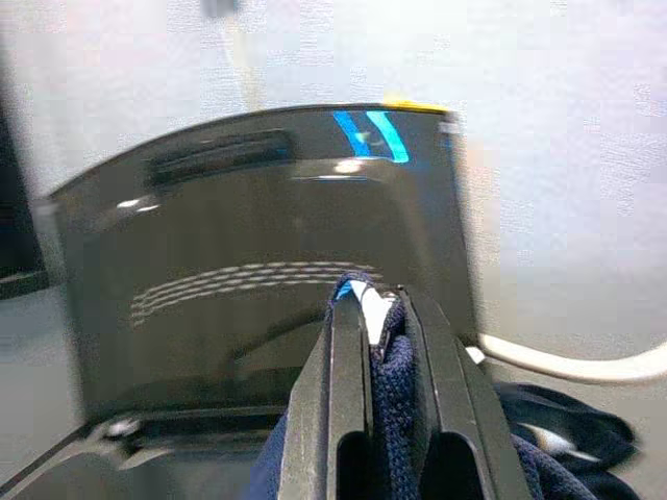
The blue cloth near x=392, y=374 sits 7.8 cm from the camera.
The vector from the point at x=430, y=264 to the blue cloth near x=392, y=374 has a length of 28.8 cm.
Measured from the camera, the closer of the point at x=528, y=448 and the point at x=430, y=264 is the point at x=528, y=448.
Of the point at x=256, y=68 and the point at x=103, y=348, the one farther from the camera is the point at x=256, y=68.
